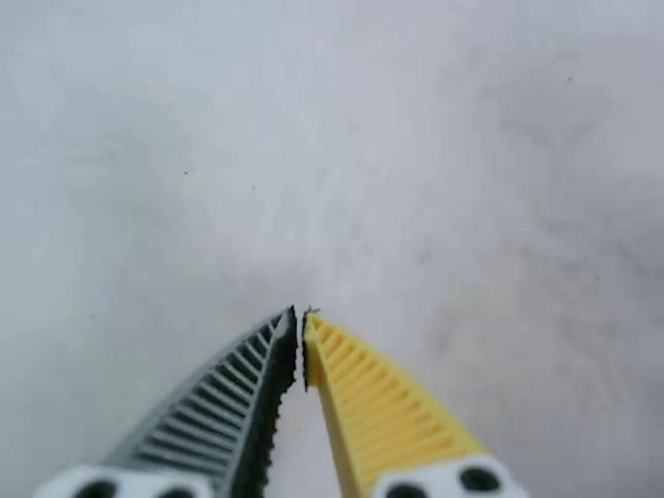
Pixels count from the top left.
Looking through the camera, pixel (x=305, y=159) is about 180 mm away.
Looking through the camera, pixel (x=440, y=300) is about 157 mm away.
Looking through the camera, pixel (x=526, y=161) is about 165 mm away.
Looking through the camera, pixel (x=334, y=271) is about 166 mm away.
